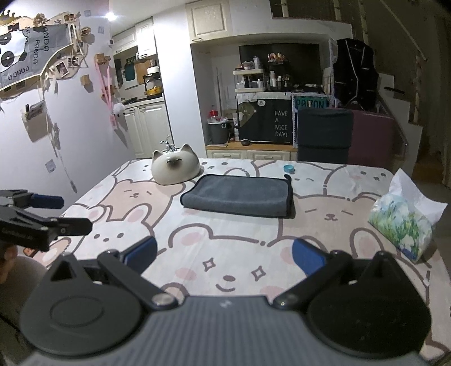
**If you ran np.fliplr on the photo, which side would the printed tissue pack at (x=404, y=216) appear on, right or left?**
left

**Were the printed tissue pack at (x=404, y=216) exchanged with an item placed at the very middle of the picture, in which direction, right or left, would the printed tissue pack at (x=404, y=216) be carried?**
left

